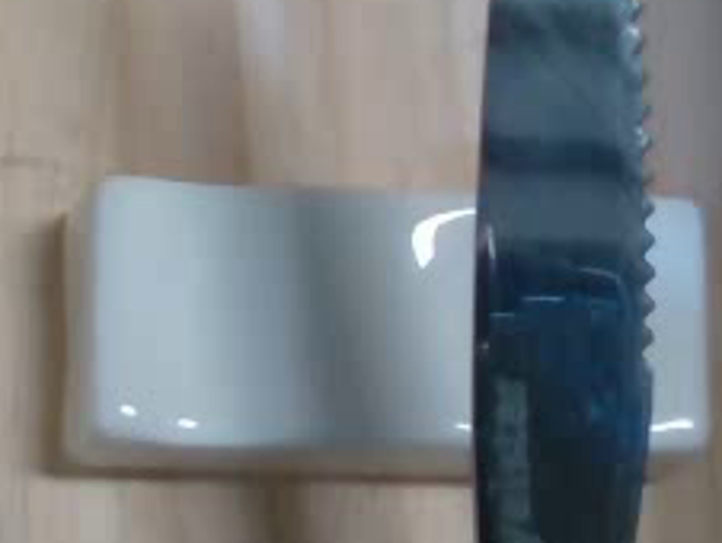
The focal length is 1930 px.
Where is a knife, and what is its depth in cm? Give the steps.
Position in the image: (567, 343)
Opposite edges: (474, 351), (646, 351)
Size in the image = 646 - 474 = 172 px
True size ≈ 1.5 cm
Distance = focal length * true size / size in the image = 1930 * 1.5 / 172 = 16.8 cm
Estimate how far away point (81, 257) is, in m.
0.227
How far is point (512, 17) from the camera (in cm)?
17.2
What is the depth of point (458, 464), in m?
0.232
